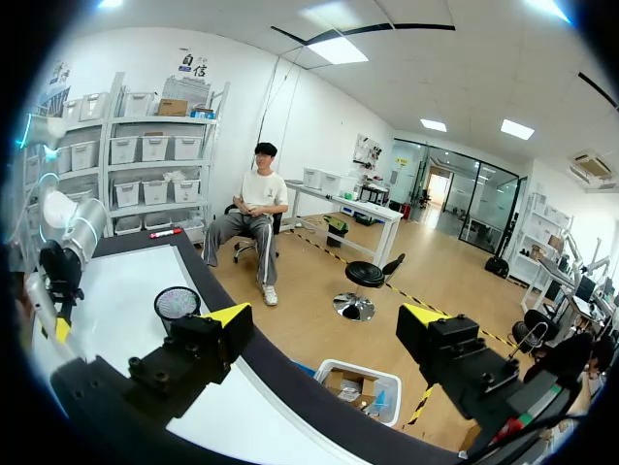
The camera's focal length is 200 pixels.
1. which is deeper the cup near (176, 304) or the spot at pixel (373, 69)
spot at pixel (373, 69)
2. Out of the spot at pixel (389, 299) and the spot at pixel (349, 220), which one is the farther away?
spot at pixel (349, 220)
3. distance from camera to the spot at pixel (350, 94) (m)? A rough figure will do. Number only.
3.6
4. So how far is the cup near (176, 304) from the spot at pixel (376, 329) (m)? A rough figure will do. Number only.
1.5
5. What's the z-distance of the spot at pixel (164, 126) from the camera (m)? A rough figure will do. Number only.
1.4
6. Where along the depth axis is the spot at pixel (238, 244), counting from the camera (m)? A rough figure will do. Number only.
2.3
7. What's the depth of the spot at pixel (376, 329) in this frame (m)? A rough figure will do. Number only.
1.4
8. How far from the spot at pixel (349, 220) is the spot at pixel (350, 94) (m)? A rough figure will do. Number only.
2.8
